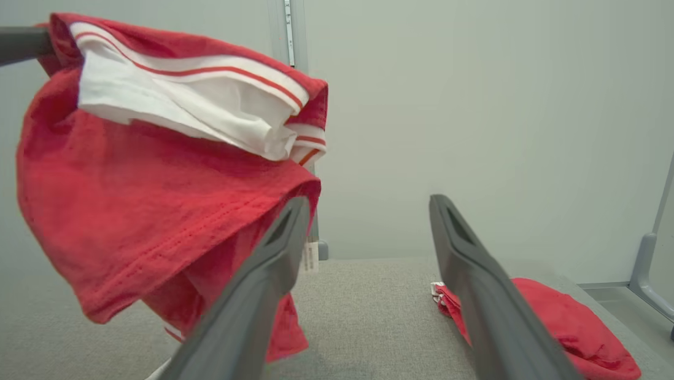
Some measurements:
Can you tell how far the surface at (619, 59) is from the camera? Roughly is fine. Close to 66 centimetres.
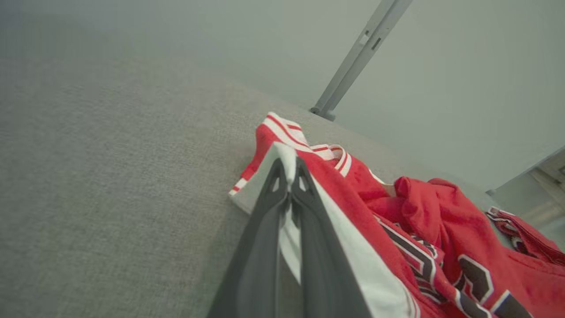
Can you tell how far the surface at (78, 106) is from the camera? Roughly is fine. Close to 18 centimetres.
